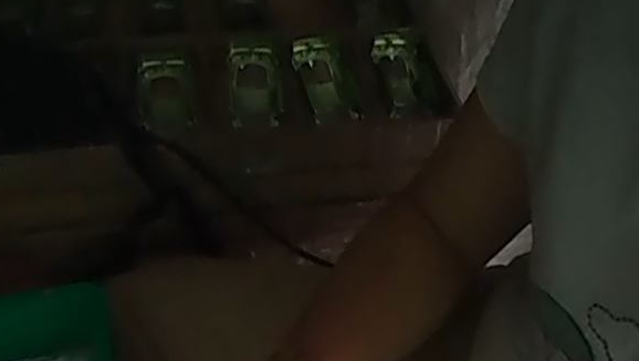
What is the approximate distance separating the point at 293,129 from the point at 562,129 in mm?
383

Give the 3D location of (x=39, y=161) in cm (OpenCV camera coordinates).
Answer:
(-23.9, -1.7, 58.6)

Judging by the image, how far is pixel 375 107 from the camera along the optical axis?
680 mm

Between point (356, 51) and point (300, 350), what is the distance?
0.408 m

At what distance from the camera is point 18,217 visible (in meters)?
0.625

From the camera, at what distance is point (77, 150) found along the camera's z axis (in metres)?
0.586

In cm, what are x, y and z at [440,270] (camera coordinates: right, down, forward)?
(6.9, 5.2, 39.0)

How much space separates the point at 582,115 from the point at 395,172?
0.376 meters

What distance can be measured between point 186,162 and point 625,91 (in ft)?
1.387

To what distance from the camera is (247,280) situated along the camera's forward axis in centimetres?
71.5

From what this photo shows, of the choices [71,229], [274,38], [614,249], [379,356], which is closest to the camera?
[614,249]

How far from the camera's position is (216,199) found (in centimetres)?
64.8

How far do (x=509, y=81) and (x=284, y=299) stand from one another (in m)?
0.463

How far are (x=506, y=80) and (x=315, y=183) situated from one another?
1.092ft

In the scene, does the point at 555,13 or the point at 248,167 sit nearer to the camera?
the point at 555,13

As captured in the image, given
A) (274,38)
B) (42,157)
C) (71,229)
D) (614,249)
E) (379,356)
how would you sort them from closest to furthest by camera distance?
(614,249), (379,356), (42,157), (71,229), (274,38)

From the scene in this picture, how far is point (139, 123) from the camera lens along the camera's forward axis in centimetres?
62.4

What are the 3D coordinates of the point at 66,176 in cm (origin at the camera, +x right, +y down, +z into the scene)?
(-22.3, -0.3, 60.4)

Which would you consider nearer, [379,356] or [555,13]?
[555,13]

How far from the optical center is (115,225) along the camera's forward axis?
2.115 ft

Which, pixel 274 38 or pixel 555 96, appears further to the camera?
pixel 274 38

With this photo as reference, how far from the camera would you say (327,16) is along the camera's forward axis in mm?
748

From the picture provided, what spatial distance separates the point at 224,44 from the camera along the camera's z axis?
0.701 meters
